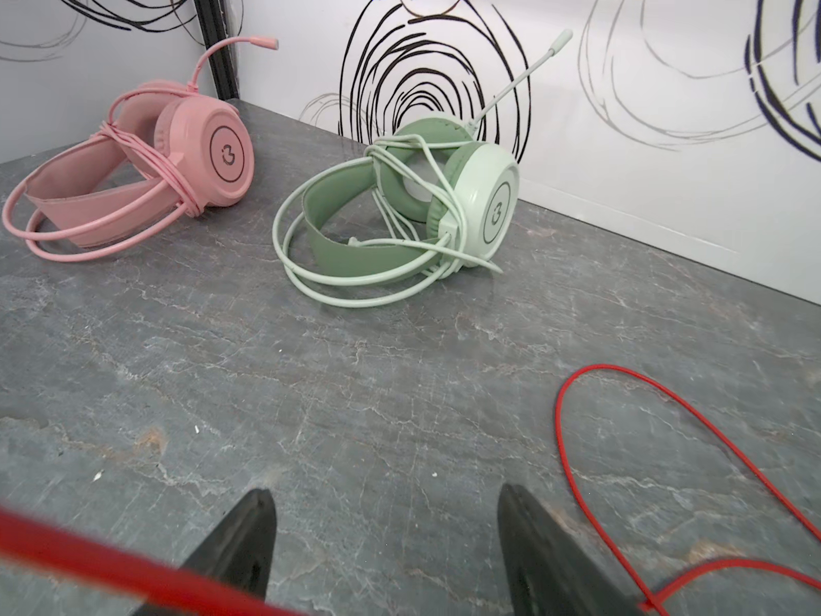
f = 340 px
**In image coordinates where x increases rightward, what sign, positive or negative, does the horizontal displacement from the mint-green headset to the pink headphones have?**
Negative.

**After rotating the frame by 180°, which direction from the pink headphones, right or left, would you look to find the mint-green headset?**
Left.

